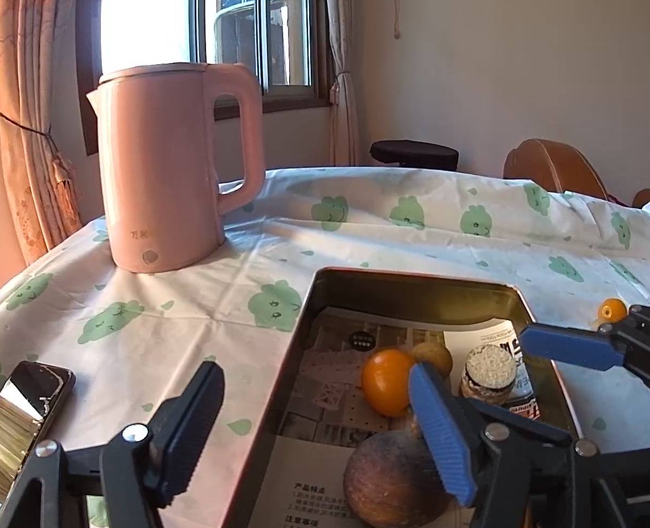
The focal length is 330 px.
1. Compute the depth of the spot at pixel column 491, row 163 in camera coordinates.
In this image, the depth of the spot at pixel column 491, row 163 is roughly 221.6 centimetres.
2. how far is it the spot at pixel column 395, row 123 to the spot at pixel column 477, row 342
As the crow flies, the spot at pixel column 395, row 123 to the spot at pixel column 477, row 342 is 249.3 centimetres.
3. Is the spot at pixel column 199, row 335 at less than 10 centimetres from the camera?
No.
